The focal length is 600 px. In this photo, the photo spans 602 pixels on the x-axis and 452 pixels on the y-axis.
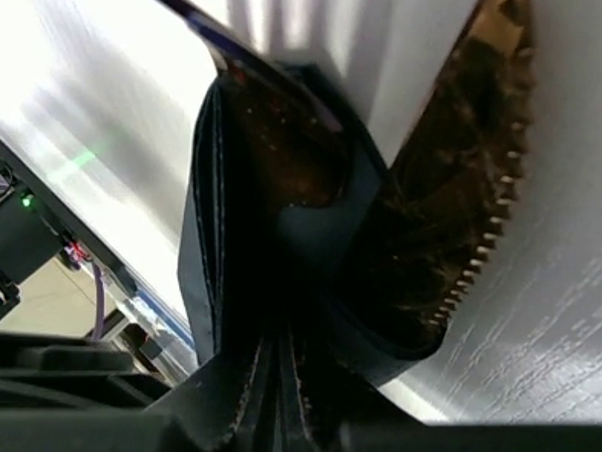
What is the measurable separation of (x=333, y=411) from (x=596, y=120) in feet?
0.155

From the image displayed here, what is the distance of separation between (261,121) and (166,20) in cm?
3.3

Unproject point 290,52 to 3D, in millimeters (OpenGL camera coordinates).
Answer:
(-2, 29, -101)

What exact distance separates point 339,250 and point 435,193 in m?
0.029

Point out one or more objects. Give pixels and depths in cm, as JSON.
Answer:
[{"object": "napkin", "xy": [213, 233], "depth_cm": 12.6}]

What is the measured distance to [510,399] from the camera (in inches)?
5.60

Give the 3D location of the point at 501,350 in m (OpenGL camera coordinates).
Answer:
(0.042, -0.026, -0.125)

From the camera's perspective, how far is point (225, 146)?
0.380ft

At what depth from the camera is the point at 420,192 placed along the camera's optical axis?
9.8cm

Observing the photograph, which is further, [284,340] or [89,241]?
[89,241]

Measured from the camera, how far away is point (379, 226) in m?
0.110

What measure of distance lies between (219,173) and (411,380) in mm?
99

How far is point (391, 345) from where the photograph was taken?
0.413ft

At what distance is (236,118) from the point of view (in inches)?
4.52

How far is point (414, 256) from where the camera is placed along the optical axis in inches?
4.31

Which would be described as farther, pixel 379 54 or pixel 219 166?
pixel 219 166

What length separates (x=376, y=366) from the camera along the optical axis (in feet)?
0.425

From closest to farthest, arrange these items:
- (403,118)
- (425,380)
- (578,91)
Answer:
(578,91) → (403,118) → (425,380)
